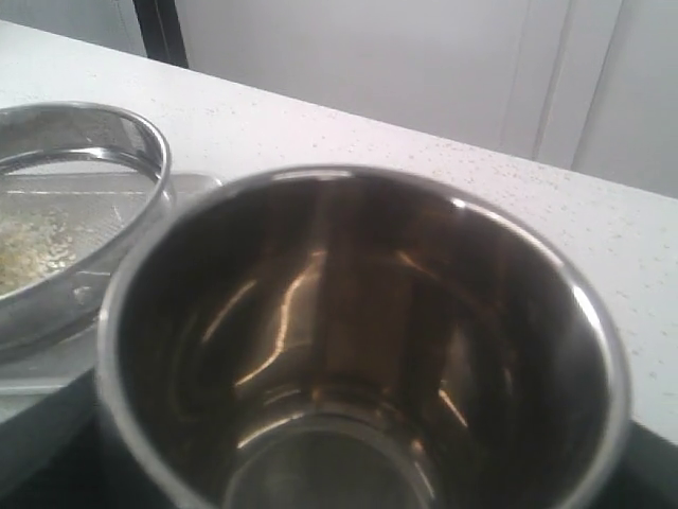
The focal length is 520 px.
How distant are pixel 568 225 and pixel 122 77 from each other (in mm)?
505

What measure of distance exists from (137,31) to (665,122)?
100.3 cm

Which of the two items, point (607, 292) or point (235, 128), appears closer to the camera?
point (607, 292)

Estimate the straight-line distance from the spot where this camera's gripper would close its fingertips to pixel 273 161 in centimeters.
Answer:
34.8

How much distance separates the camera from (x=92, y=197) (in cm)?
40.8

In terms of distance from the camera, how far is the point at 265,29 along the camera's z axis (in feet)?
3.400

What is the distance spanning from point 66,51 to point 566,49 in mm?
698

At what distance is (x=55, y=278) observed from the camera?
267mm

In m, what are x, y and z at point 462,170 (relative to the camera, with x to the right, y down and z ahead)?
(0.102, -0.052, 0.427)

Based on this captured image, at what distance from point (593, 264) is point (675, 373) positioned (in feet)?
0.277

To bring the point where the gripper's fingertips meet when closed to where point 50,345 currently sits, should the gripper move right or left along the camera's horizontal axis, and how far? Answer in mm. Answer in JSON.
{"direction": "left", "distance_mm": 158}

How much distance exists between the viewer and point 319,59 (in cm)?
101.2

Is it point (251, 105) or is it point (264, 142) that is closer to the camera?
point (264, 142)

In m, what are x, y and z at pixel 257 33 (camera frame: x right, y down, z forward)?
(-0.160, -0.402, 1.054)

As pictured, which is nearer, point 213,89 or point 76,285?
point 76,285

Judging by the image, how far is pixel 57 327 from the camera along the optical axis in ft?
0.945

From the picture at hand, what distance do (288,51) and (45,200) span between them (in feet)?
2.383

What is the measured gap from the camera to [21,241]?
371mm

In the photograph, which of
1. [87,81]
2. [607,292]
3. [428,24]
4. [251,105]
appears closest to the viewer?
[607,292]

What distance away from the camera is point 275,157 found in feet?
1.491

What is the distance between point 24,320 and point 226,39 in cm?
95.1

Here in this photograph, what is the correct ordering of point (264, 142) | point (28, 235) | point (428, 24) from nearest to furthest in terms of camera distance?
1. point (28, 235)
2. point (264, 142)
3. point (428, 24)

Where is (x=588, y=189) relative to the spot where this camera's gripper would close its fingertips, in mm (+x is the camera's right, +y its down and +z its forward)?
(191, -66, 279)

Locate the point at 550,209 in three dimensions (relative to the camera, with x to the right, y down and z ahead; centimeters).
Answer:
(15.5, -1.8, 38.2)

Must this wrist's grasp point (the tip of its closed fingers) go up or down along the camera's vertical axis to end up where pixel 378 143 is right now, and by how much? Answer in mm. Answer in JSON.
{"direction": "up", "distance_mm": 113}

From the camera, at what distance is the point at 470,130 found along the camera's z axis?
93.1 cm

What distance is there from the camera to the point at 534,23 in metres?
0.780
